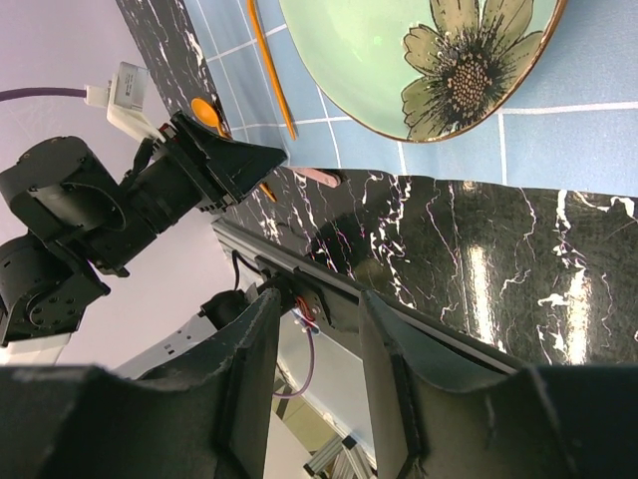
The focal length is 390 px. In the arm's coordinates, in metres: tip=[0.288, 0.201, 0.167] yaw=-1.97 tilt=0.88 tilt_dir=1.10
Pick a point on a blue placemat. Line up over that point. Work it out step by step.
Blue placemat: at (565, 132)
Spot straight below the gripper: (532, 147)
Error right in the picture ~ 0.012 m
Error up in the picture ~ 0.015 m
Picture right, in the arm's axes = (cos(yaw), sin(yaw)) = (cos(-1.97), sin(-1.97)) = (-0.389, -0.921)
Picture up, in the arm's axes = (-sin(yaw), cos(yaw)) = (0.921, -0.389)
Move = error right * picture right + error up * picture up = 0.012 * (-0.389, -0.921) + 0.015 * (0.921, -0.389) = (0.009, -0.017) m
Target = tip + move = (0.288, 0.201) + (0.009, -0.017) = (0.297, 0.184) m
Distance to move = sqrt(0.009**2 + (-0.017)**2) = 0.019 m
Lined up before the move (within 0.02 m)? 0.019 < 0.02, so yes
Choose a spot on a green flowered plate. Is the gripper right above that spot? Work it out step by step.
Green flowered plate: at (420, 70)
Spot straight below the gripper: (532, 147)
Error right in the picture ~ -0.077 m
Error up in the picture ~ 0.021 m
Picture right, in the arm's axes = (cos(yaw), sin(yaw)) = (cos(-1.97), sin(-1.97)) = (-0.389, -0.921)
Picture up, in the arm's axes = (-sin(yaw), cos(yaw)) = (0.921, -0.389)
Move = error right * picture right + error up * picture up = -0.077 * (-0.389, -0.921) + 0.021 * (0.921, -0.389) = (0.049, 0.063) m
Target = tip + move = (0.288, 0.201) + (0.049, 0.063) = (0.337, 0.264) m
Distance to move = sqrt(0.049**2 + 0.063**2) = 0.080 m
Lined up (within 0.02 m)? 0.080 >= 0.02, so no
